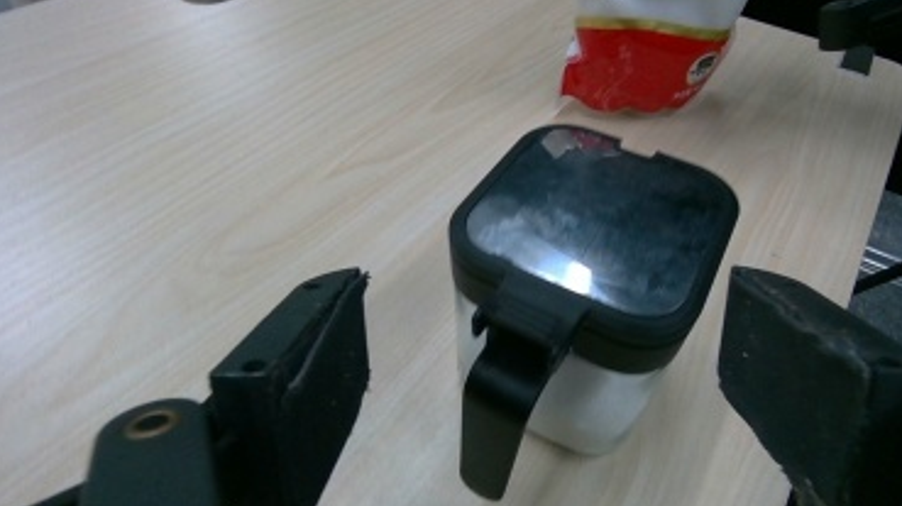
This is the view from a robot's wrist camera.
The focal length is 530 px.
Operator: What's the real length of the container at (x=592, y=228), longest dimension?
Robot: Roughly 119 mm.
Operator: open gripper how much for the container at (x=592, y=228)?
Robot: roughly 64 mm
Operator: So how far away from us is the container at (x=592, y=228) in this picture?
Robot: The camera is 151 mm from the container at (x=592, y=228).
